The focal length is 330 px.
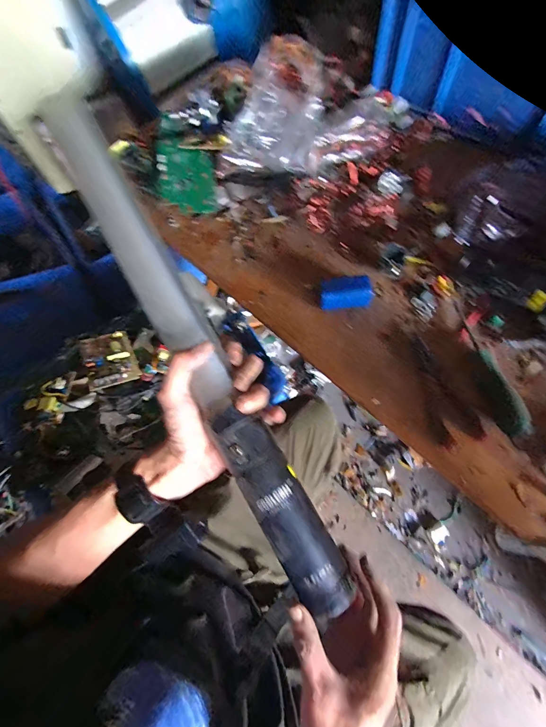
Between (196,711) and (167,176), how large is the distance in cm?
69.6

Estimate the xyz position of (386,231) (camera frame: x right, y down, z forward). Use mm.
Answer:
(172, -199, 497)

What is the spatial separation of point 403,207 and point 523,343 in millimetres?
281

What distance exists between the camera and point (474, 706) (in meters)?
0.796

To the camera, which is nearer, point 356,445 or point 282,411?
point 282,411

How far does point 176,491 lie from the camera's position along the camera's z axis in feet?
1.055

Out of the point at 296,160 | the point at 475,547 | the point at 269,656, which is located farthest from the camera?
the point at 475,547

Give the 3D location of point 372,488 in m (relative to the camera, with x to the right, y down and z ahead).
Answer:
(0.312, 0.395, 1.036)

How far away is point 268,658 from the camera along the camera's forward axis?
40.9 centimetres

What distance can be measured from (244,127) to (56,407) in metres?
0.626

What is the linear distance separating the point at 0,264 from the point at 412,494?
6.503 ft

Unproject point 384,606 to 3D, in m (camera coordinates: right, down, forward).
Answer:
(0.093, 0.204, 0.276)

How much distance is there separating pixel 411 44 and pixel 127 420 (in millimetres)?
877

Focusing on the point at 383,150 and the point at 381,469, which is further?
the point at 381,469

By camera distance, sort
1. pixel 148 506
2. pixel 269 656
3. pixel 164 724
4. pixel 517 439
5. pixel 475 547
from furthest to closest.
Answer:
pixel 475 547 > pixel 269 656 > pixel 517 439 > pixel 148 506 > pixel 164 724

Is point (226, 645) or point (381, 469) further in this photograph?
point (381, 469)

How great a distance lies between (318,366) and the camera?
461mm

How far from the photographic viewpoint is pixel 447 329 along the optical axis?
0.443 metres

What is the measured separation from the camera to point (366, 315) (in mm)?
469

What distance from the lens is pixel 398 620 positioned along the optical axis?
27.2cm

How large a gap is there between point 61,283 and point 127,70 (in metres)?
0.750

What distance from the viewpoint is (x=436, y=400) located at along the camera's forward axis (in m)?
0.398

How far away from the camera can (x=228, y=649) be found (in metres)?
0.396
